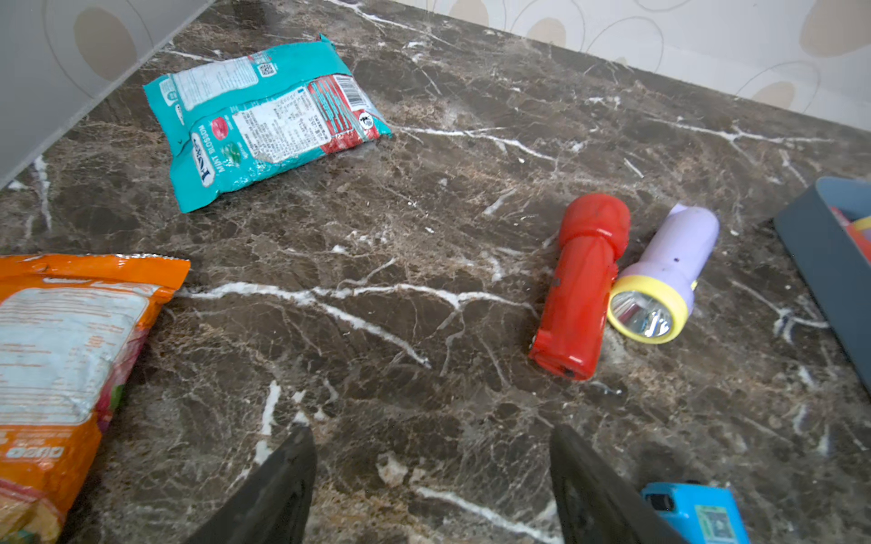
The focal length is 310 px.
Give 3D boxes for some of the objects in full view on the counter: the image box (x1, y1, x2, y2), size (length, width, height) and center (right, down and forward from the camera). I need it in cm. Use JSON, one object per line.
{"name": "red flashlight", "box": [529, 194, 630, 380], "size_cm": [11.9, 4.2, 4.4], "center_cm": [9.4, 0.8, 20.8]}

